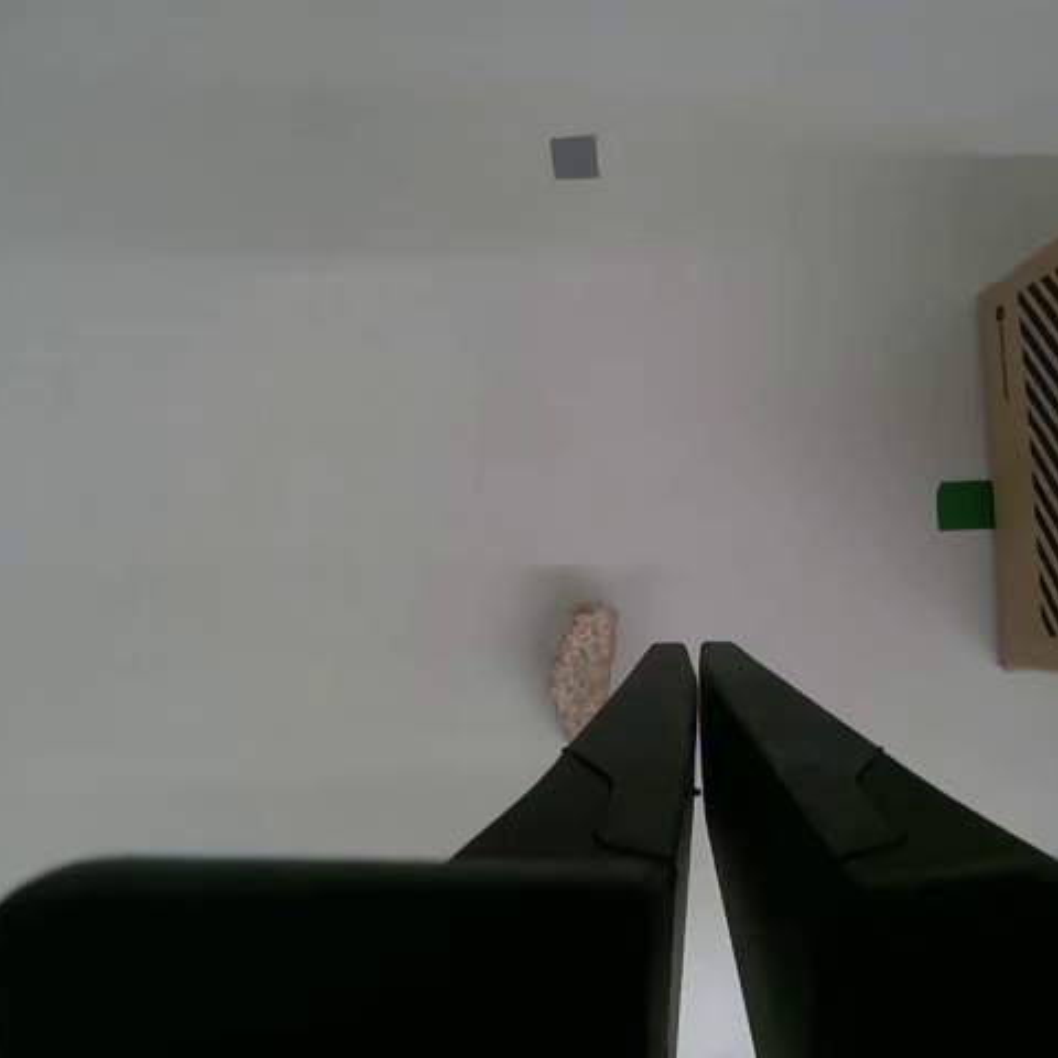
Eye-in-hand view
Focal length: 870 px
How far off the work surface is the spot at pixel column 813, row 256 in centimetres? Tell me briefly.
It's 0.0 cm up.
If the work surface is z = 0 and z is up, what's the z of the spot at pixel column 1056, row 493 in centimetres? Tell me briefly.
Its height is 5.9 cm.
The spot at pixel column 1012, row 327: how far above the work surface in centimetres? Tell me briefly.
Its height is 3.3 cm.
